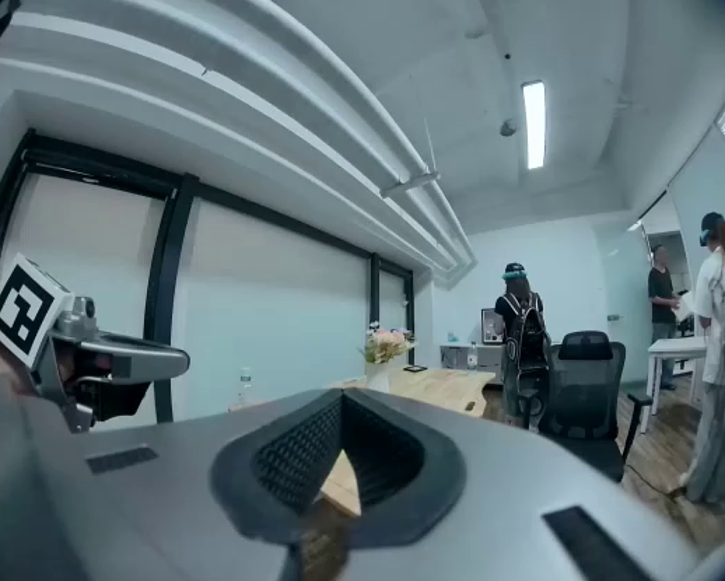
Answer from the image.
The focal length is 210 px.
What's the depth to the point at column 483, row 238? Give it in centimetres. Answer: 330.2 cm.
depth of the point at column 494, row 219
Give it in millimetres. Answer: 3211 mm.
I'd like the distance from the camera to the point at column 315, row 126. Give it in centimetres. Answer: 84.2 cm.
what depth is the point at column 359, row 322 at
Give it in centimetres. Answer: 198.9 cm.
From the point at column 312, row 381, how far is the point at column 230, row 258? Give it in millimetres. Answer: 1041 mm.
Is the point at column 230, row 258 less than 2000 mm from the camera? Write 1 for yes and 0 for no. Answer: 1
